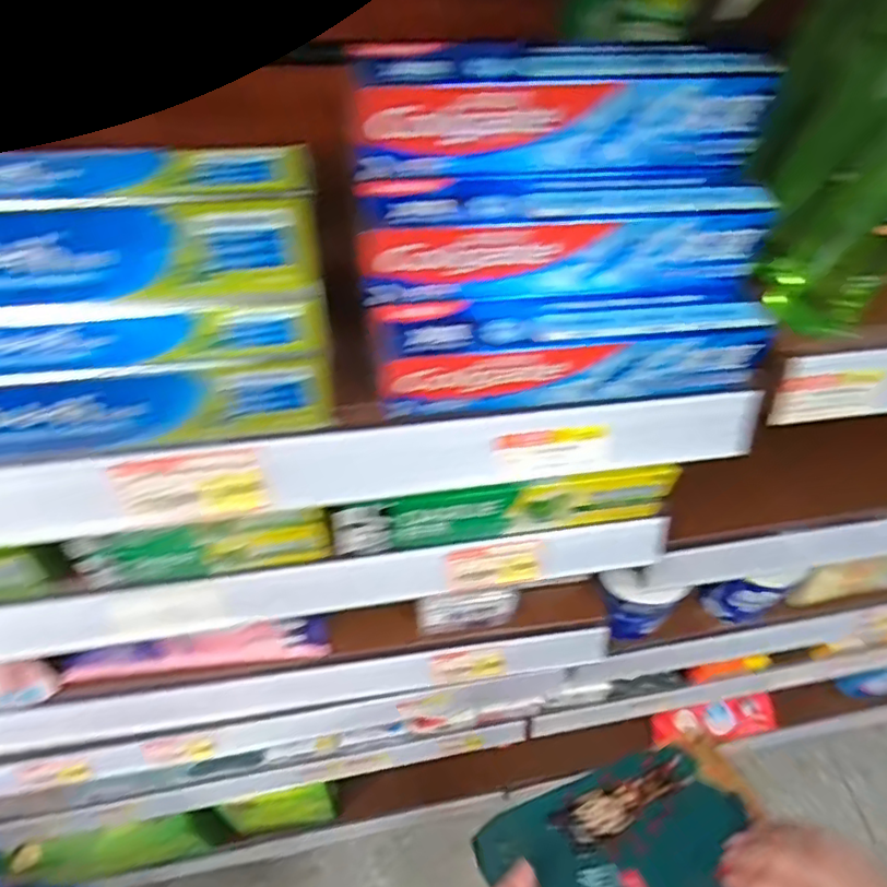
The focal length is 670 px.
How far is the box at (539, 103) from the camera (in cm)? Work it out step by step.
Edges: (353, 109), (768, 109)
True span ≈ 20.1 cm
Span in pixels = 768 − 353 = 415 px
Distance from the camera = focal length × true span / span in pixels = 670 × 20.1 / 415 = 32.5 cm
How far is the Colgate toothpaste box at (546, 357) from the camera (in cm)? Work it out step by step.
Edges: (374, 360), (774, 335)
True span ≈ 21.2 cm
Span in pixels = √((774 − 374)² + (360 − 335)²) = 401 px
Distance from the camera = focal length × true span / span in pixels = 670 × 21.2 / 401 = 35.4 cm
